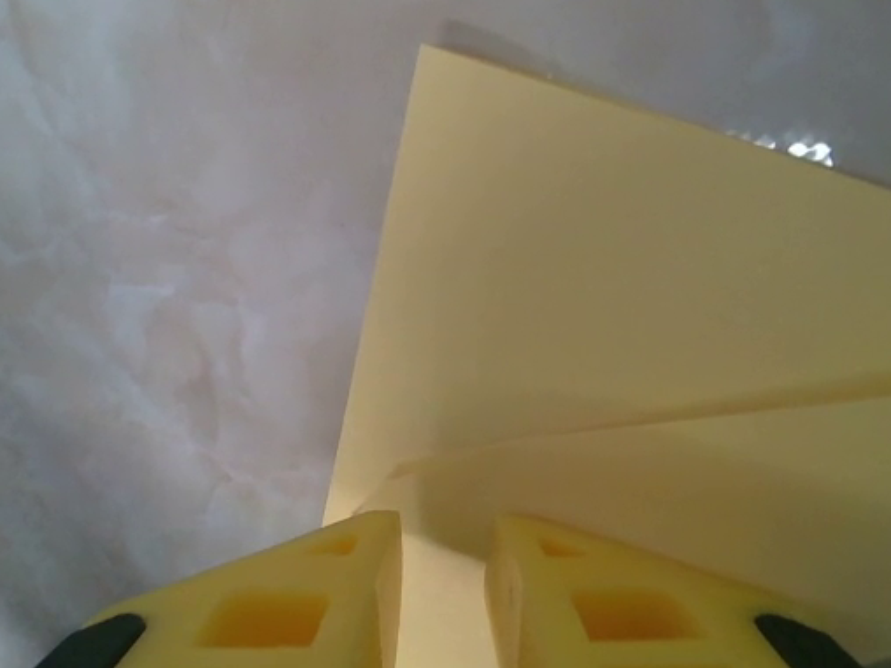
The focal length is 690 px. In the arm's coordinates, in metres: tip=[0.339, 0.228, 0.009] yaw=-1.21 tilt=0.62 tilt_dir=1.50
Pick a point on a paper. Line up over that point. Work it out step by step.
Paper: at (598, 262)
Going straight down, the gripper lands at: (465, 533)
Error right in the picture ≈ 0.018 m
Error up in the picture ≈ 0.040 m
Picture right, in the arm's axes = (cos(yaw), sin(yaw)) = (cos(-1.21), sin(-1.21)) = (0.353, -0.936)
Picture up, in the arm's axes = (-sin(yaw), cos(yaw)) = (0.936, 0.353)
Move = error right * picture right + error up * picture up = 0.018 * (0.353, -0.936) + 0.040 * (0.936, 0.353) = (0.044, -0.003) m
Goal = tip + move = (0.339, 0.228) + (0.044, -0.003) = (0.383, 0.225) m
Length of the move = sqrt(0.044^2 + (-0.003)^2) = 0.044 m
Lined up already (within 0.02 m)? 0.044 >= 0.02, so no
